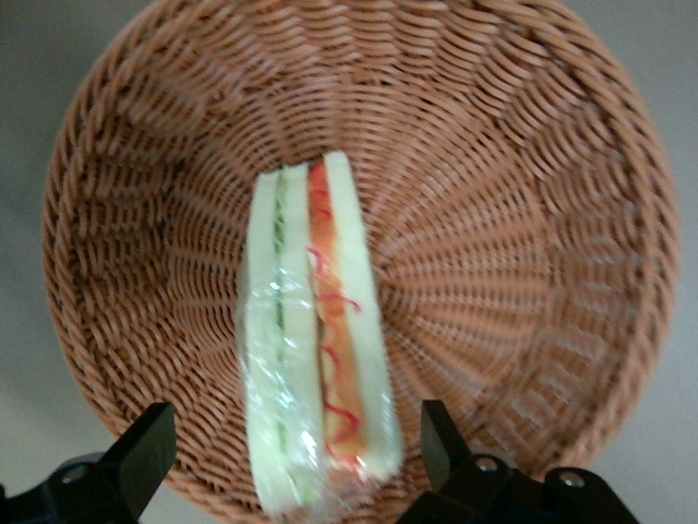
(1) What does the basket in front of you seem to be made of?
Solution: Woven wicker or rattan
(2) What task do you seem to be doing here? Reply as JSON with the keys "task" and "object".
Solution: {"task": "picking up from or placing into a basket", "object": "wrapped sandwich"}
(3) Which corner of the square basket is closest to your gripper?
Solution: None; the basket is round.
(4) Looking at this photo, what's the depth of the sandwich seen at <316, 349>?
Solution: 14.9 centimeters
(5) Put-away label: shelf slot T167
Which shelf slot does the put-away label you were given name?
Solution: The label names shelf slot T167.
